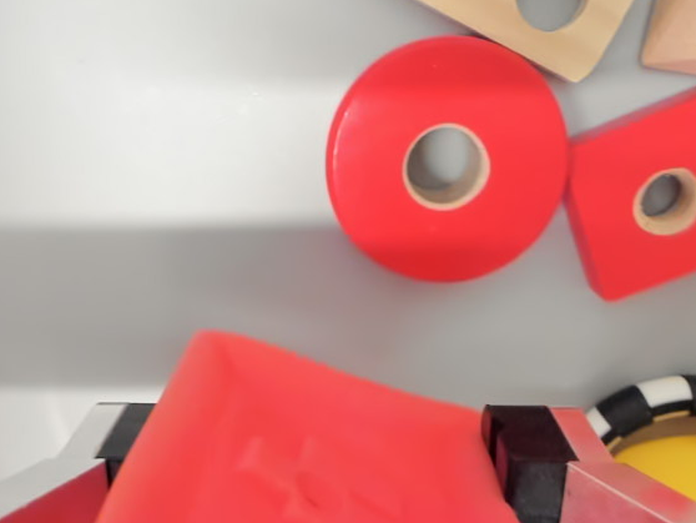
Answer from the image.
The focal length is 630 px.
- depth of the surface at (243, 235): 13.7 cm.
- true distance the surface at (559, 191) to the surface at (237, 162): 6.4 cm.
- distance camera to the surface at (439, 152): 13.2 cm.
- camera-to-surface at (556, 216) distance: 13.5 cm.
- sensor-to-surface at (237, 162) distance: 13.2 cm.
